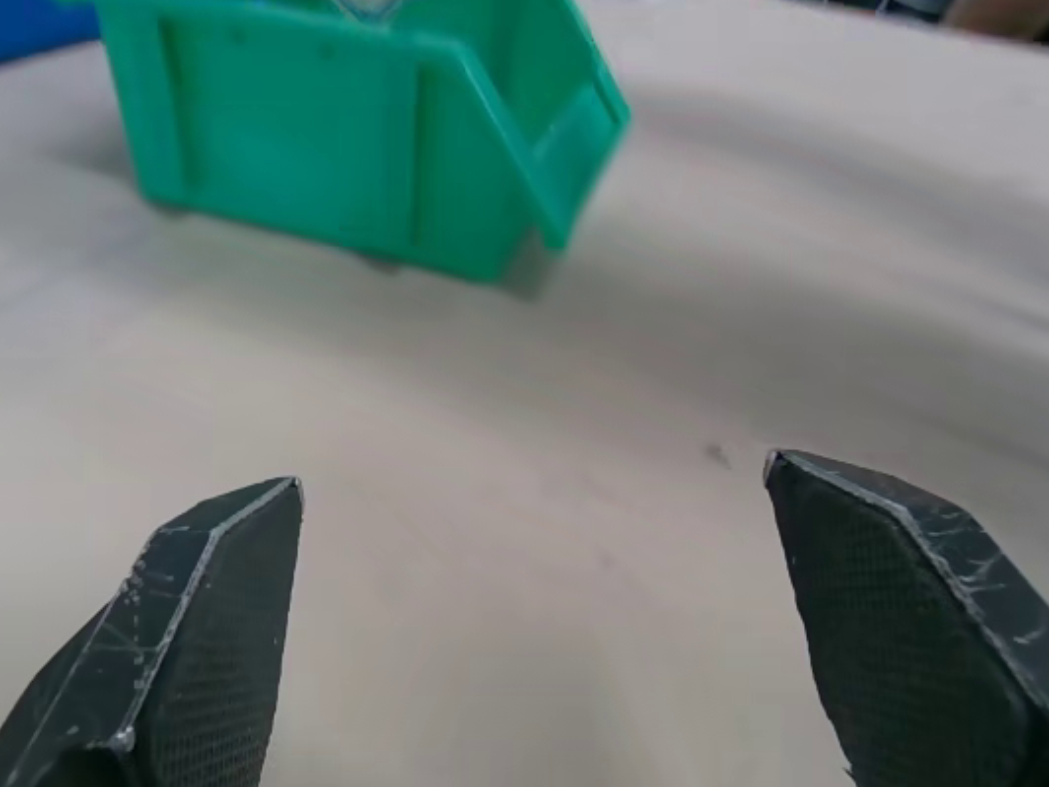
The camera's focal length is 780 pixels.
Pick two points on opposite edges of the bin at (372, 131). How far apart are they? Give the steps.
Real span ≈ 18.9 cm
Endpoints: (125, 131), (626, 131)
Span in pixels = 626 − 125 = 501 px
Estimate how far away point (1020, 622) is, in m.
0.06
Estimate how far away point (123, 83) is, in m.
0.26
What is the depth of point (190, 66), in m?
0.25
